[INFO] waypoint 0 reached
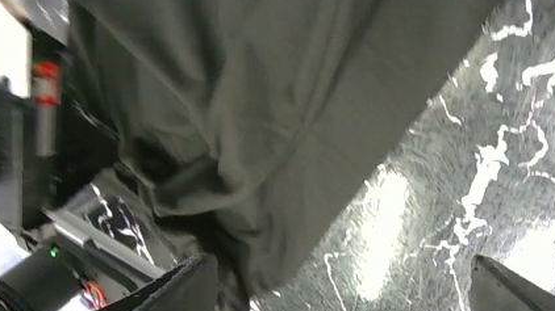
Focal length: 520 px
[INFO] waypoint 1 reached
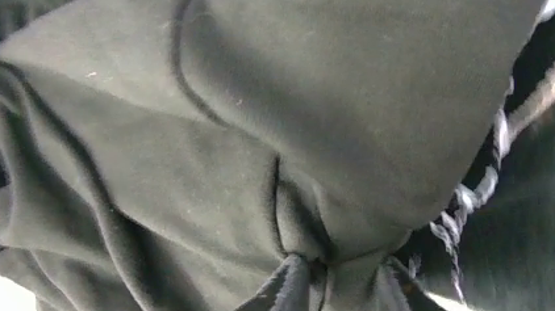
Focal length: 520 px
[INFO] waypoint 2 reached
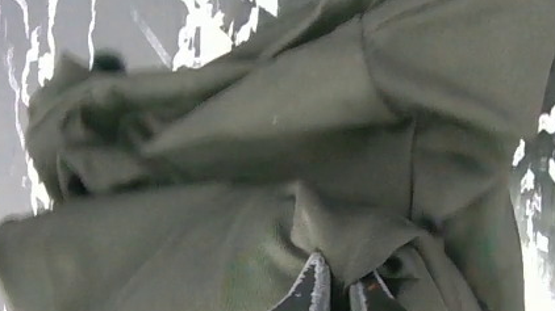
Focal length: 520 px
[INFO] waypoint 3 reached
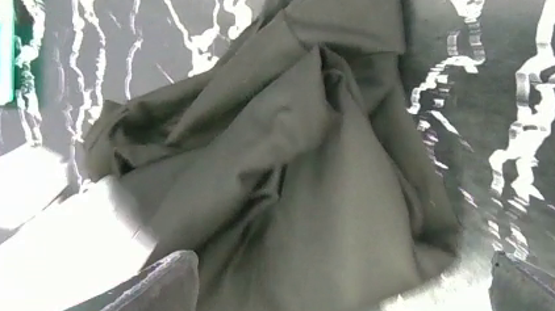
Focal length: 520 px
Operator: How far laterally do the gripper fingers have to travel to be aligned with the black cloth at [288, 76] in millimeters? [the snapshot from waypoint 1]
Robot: Left by 13 mm.
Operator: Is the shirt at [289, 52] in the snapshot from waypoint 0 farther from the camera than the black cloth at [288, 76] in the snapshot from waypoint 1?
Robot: Yes.
